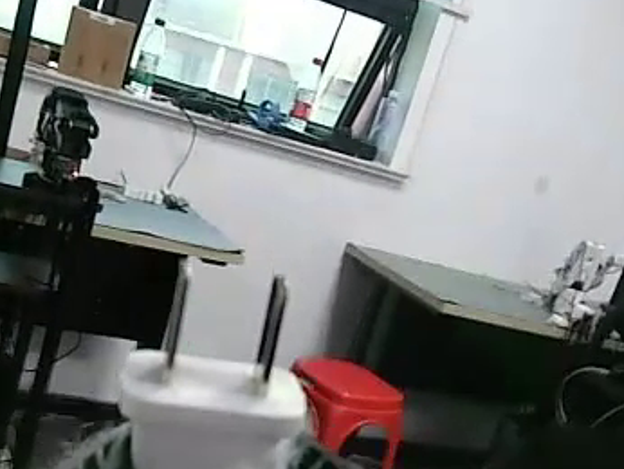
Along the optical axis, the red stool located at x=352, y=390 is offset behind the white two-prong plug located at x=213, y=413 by 2.00 meters.
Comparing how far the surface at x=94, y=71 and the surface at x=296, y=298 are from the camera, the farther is the surface at x=296, y=298.
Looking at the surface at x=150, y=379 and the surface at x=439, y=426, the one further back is the surface at x=439, y=426.
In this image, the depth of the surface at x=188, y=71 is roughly 2.37 meters.
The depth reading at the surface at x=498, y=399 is 2.70 meters.
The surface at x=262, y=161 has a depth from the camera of 2.40 meters.
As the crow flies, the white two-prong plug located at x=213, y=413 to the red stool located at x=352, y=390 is 2.04 meters.
